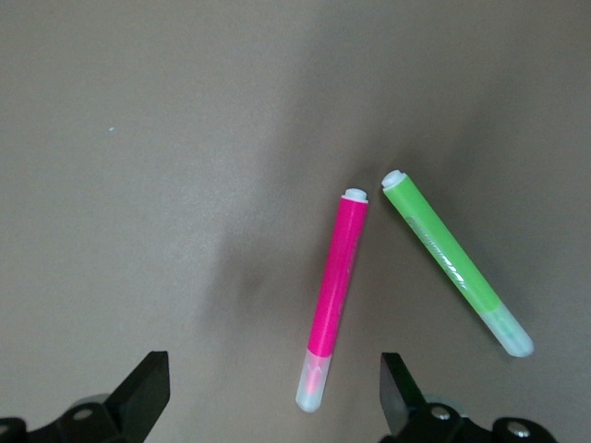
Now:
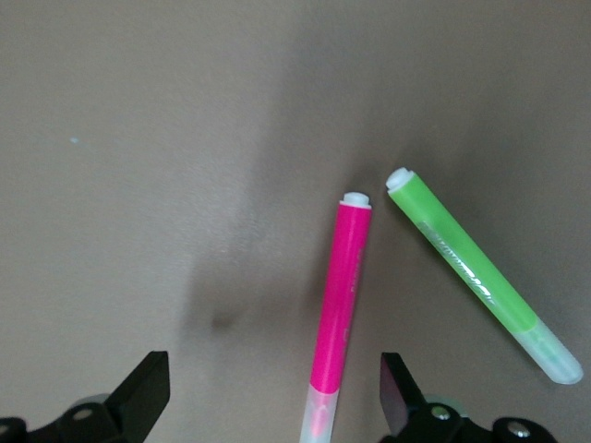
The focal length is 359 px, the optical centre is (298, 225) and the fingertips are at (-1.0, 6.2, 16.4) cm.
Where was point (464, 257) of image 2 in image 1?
[443, 248]
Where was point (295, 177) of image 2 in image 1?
[303, 172]
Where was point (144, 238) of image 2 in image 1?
[169, 218]
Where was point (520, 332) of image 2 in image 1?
[485, 312]
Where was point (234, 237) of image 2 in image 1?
[248, 221]
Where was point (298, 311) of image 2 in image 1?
[301, 288]
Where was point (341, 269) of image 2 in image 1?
[339, 253]
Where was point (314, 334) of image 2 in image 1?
[313, 306]
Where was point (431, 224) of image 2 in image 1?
[418, 219]
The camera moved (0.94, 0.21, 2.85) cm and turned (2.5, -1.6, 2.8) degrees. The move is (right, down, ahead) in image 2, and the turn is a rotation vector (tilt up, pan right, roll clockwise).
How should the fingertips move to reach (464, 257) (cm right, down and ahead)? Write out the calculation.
Same point in image 1: (443, 248)
Lens distortion: small
With the camera's turn undone = (443, 248) rotated by (-2.5, 1.6, -2.8) degrees = (457, 257)
Shift in x = 457 − 464 = -7 px, too small to triangulate
Depth by eye ≈ 16.7 cm
Right of the camera = (x − centre x) × depth ÷ focal length = (464 − 298) × 16.7 ÷ 359 = 7.7 cm
Down from the camera = (y − centre y) × depth ÷ focal length = (257 − 225) × 16.7 ÷ 359 = 1.5 cm
From the fingertips = (right, down, depth) − fingertips = (7.7, 1.5, 16.7) − (-1.0, 6.2, 16.4) = (8.7, -4.7, 0.3) cm
Between the fingers? no
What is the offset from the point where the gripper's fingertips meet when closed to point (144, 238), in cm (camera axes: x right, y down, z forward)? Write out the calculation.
Same point in image 1: (169, 218)
Lens distortion: small
With the camera's turn undone = (169, 218) rotated by (-2.5, 1.6, -2.8) degrees = (180, 240)
Shift in x = 180 − 144 = 36 px
Pixels from centre = 180 − 298 = -118 px
Depth = (focal length × move right − pixels from centre × move ahead) ÷ shift = (359 × 0.94 − (-118) × 2.85) ÷ 36 = (337.46 − (-336.3)) ÷ 36 = 673.76 ÷ 36 = 18.7 cm
Right of the camera = (x − centre x) × depth ÷ focal length = (144 − 298) × 18.7 ÷ 359 = -8.0 cm
Down from the camera = (y − centre y) × depth ÷ focal length = (238 − 225) × 18.7 ÷ 359 = 0.7 cm
From the fingertips = (right, down, depth) − fingertips = (-8.0, 0.7, 18.7) − (-1.0, 6.2, 16.4) = (-7.0, -5.5, 2.3) cm
Between the fingers? no
